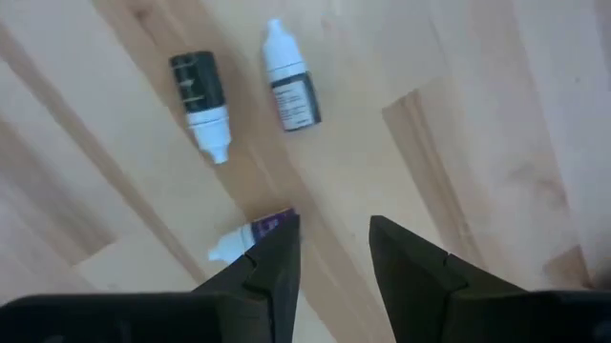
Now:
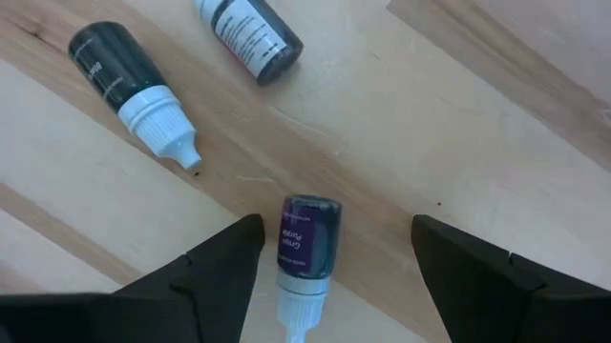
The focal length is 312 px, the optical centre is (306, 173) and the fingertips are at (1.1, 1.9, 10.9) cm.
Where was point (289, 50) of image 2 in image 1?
[313, 124]
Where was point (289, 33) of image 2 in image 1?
[317, 114]
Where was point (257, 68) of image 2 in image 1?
[289, 126]
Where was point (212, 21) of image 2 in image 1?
[274, 85]
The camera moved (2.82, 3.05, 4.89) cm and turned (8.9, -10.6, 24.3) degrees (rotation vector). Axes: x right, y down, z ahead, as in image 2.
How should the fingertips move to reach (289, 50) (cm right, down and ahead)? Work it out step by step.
Same point in image 1: (313, 124)
Lens distortion: small
Without the rotation = (313, 124) rotated by (-8.9, 10.6, -24.3) degrees = (359, 160)
Parallax in y = 160 − 50 = 110 px
Pixels from centre = 160 − 173 = -13 px
Depth = (focal length × move down − pixels from centre × move ahead) ÷ parallax = (312 × 3.05 − (-13) × 4.89) ÷ 110 = (951.6 − (-63.57)) ÷ 110 = 1015.17 ÷ 110 = 9.2 cm
Right of the camera = (x − centre x) × depth ÷ focal length = (289 − 306) × 9.2 ÷ 312 = -0.5 cm
Down from the camera = (y − centre y) × depth ÷ focal length = (50 − 173) × 9.2 ÷ 312 = -3.6 cm
Offset = (right, down, depth) − fingertips = (-0.5, -3.6, 9.2) − (1.1, 1.9, 10.9) = (-1.6, -5.5, -1.7) cm
Between the fingers? no
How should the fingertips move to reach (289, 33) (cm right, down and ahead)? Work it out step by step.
Same point in image 1: (317, 114)
Lens distortion: small
Without the rotation = (317, 114) rotated by (-8.9, 10.6, -24.3) degrees = (358, 150)
Parallax in y = 150 − 33 = 117 px
Pixels from centre = 150 − 173 = -23 px
Depth = (focal length × move down − pixels from centre × move ahead) ÷ parallax = (312 × 3.05 − (-23) × 4.89) ÷ 117 = (951.6 − (-112.47)) ÷ 117 = 1064.07 ÷ 117 = 9.1 cm
Right of the camera = (x − centre x) × depth ÷ focal length = (289 − 306) × 9.1 ÷ 312 = -0.5 cm
Down from the camera = (y − centre y) × depth ÷ focal length = (33 − 173) × 9.1 ÷ 312 = -4.1 cm
Offset = (right, down, depth) − fingertips = (-0.5, -4.1, 9.1) − (1.1, 1.9, 10.9) = (-1.6, -6.0, -1.8) cm
Between the fingers? no
